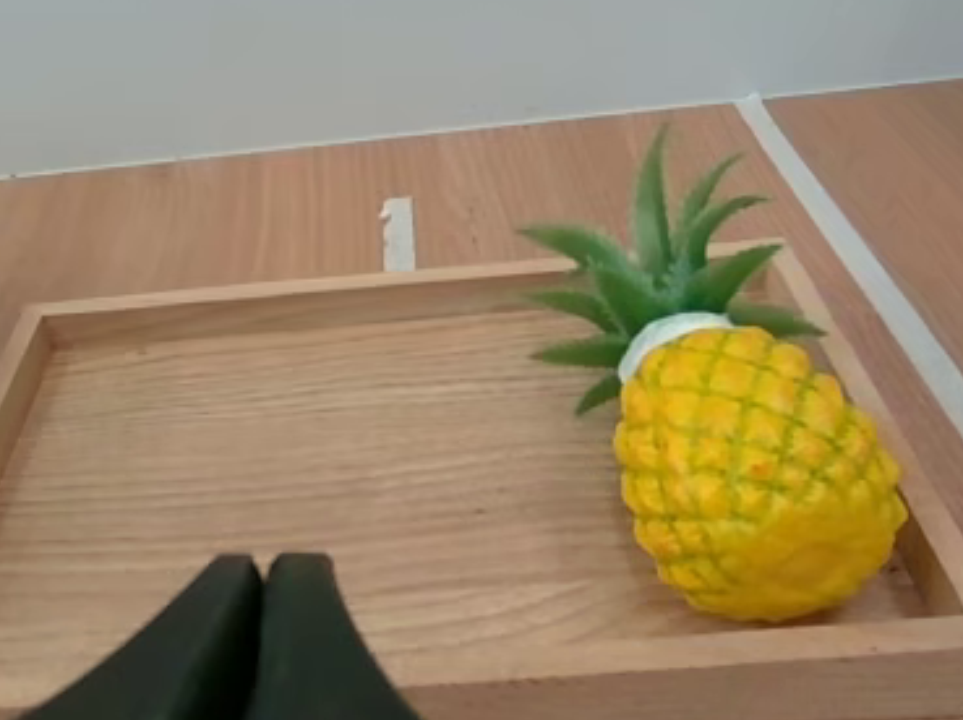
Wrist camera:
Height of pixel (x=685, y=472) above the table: 57 mm
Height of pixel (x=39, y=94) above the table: 40 mm
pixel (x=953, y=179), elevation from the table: 0 mm
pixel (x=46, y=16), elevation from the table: 76 mm
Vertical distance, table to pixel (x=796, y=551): 46 mm
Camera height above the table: 214 mm
